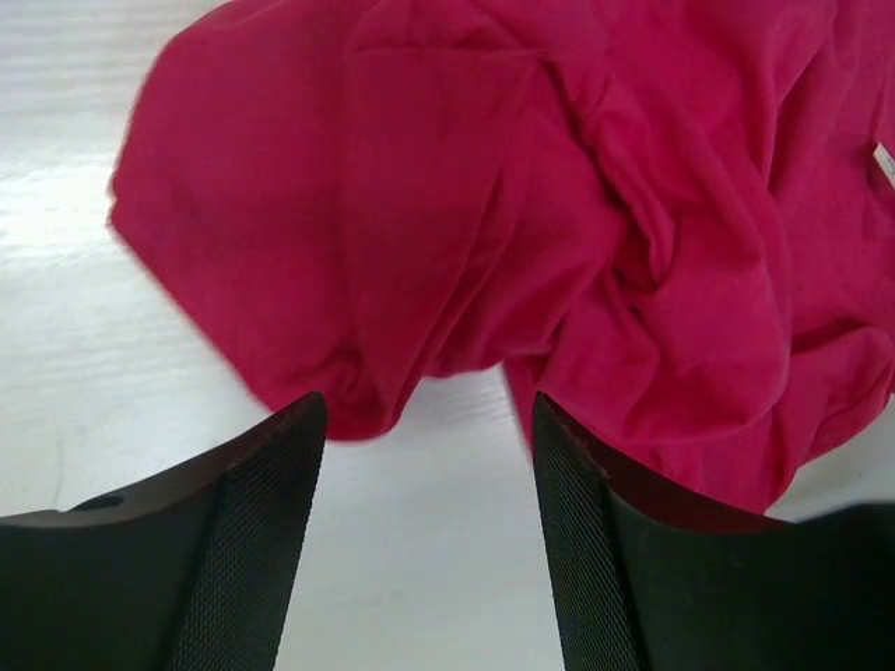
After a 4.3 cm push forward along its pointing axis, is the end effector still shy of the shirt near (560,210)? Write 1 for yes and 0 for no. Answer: 1
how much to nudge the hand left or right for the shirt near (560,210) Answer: 4.3 cm right.
